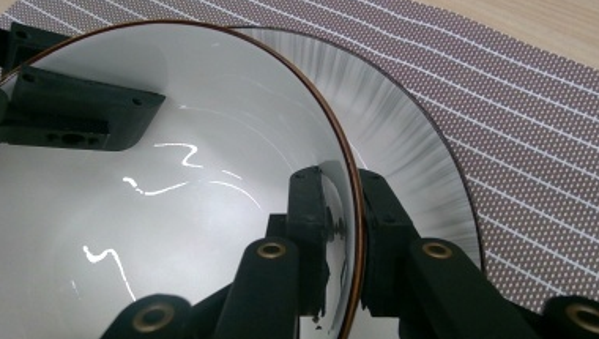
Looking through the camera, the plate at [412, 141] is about 13 centimetres away.
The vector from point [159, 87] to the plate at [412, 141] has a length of 9 centimetres.
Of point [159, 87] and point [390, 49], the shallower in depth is point [159, 87].
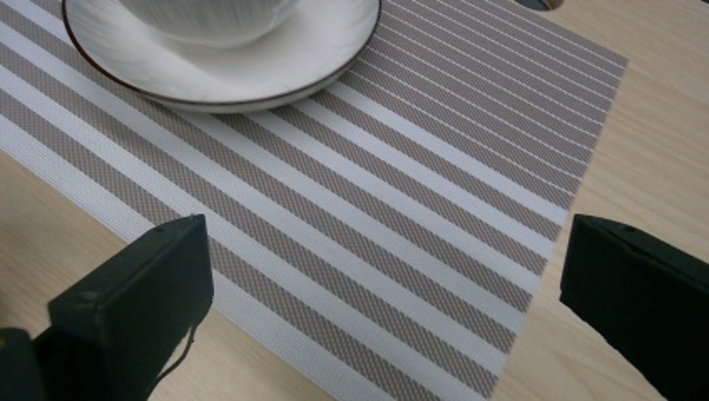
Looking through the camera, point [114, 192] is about 19 centimetres away.
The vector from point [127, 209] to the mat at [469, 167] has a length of 19 centimetres.
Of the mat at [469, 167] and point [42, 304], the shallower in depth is point [42, 304].
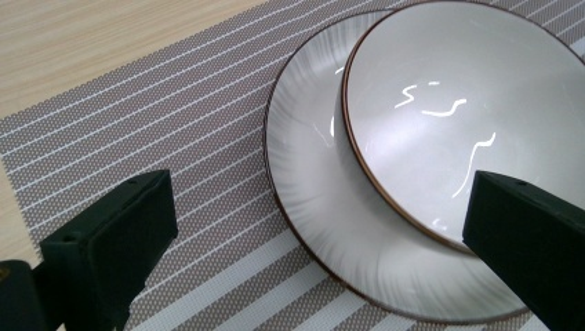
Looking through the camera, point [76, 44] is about 21 centimetres away.
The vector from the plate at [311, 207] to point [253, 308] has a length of 6 centimetres.
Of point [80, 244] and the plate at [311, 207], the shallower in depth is point [80, 244].
